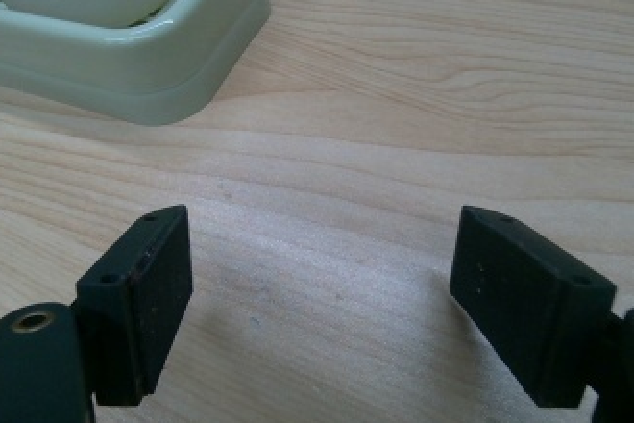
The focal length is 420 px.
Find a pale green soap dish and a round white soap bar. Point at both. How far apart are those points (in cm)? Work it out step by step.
Pale green soap dish: at (143, 72), depth ~ 13.0 cm
Round white soap bar: at (114, 8), depth ~ 13.9 cm
Offset across the image ~ 2.8 cm
Depth offset = 13.9 - 13.0 = 0.9 cm
Distance = sqrt(offset across the image**2 + depth offset**2) = sqrt(2.8**2 + 0.9**2) = 2.9 cm
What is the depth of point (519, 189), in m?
0.123
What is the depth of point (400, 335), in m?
0.105
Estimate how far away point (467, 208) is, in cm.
8.8
